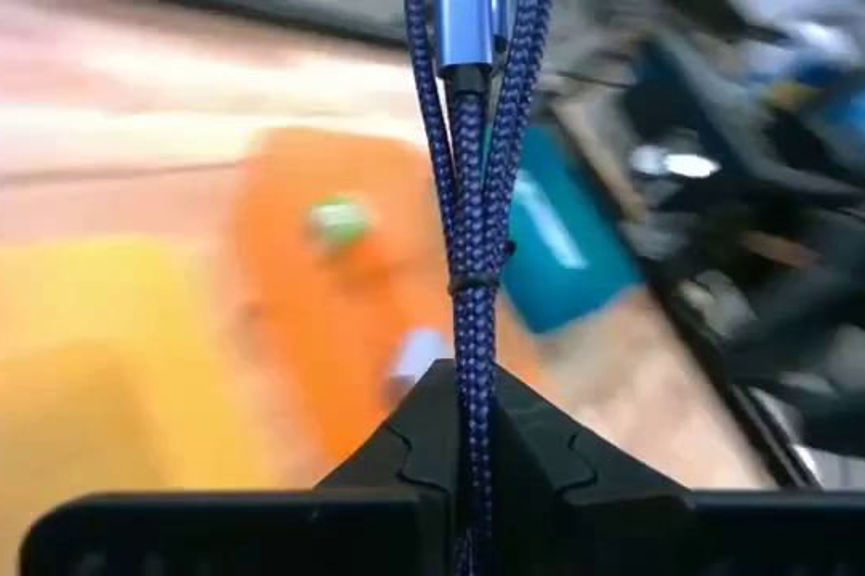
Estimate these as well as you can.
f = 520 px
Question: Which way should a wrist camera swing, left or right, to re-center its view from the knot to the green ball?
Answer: left

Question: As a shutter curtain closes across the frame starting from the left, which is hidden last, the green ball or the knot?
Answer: the knot

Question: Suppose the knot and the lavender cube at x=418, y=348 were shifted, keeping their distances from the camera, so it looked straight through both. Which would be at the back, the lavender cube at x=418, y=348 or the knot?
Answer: the lavender cube

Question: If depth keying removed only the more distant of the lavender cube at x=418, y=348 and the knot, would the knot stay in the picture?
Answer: yes

